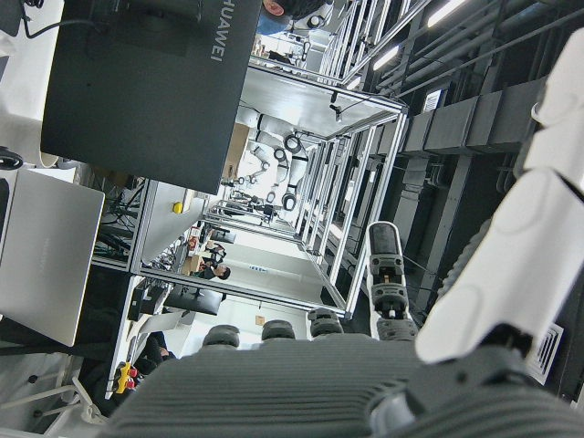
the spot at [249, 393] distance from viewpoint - 9 cm.
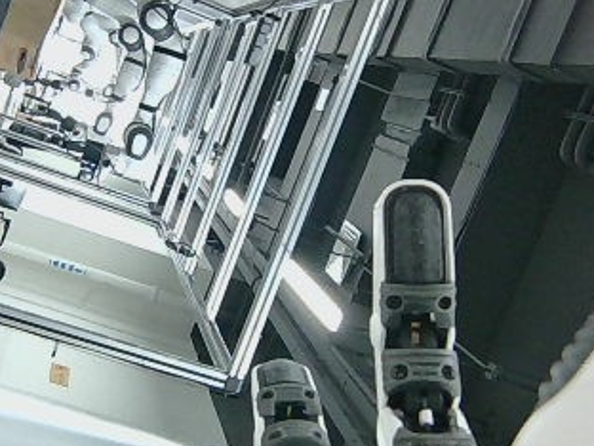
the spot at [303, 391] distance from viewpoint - 22 cm.
